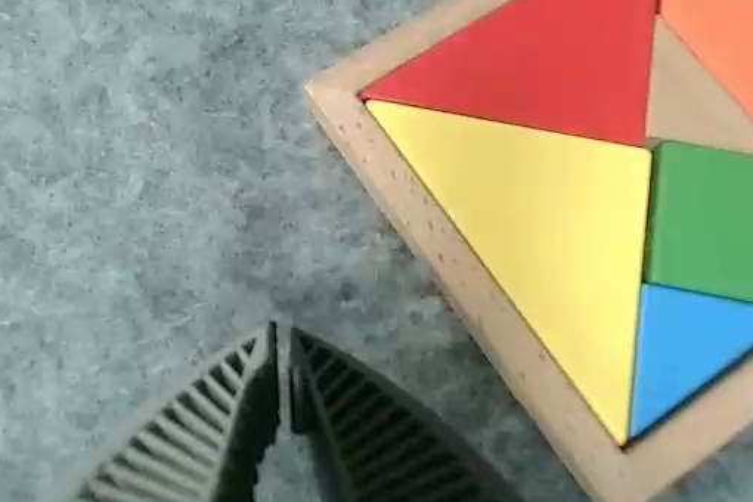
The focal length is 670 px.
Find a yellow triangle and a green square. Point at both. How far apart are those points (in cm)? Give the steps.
Yellow triangle: at (548, 205), depth: about 15.4 cm
Green square: at (731, 213), depth: about 15.2 cm
Gap in the image plane: about 4.1 cm
Depth gap = 15.4 - 15.2 = 0.2 cm
Distance = sqrt(gap in the image plane^2 + depth gap^2) = sqrt(4.1^2 + 0.2^2) = 4.1 cm
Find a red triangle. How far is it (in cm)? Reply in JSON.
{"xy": [558, 61], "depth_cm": 16.5}
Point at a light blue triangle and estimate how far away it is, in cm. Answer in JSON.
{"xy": [693, 334], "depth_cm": 14.6}
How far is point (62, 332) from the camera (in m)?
0.157
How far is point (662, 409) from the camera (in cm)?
14.2
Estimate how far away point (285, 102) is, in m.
0.172
